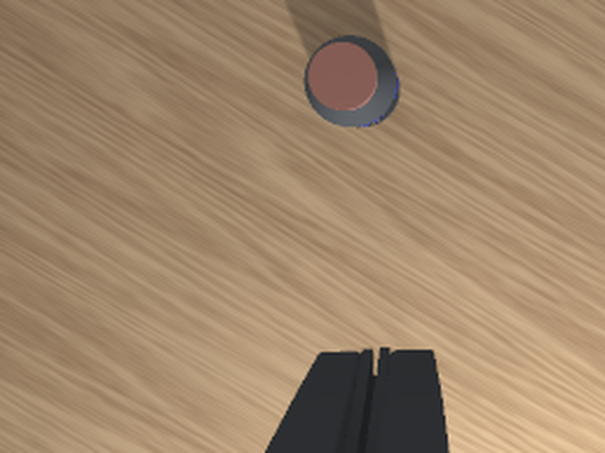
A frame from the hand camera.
[request] What's the range from the camera to the bottle at (352, 83) (mm)? Leave out the unit.
[reply] 366
[request] What's the camera's distance to the surface at (568, 132) (mm)? Leave out the unit.
[reply] 478
[request] In three-dimensional space, how far apart are the bottle at (352, 83) and the surface at (130, 357) (mm)? Leave out the unit.
[reply] 247
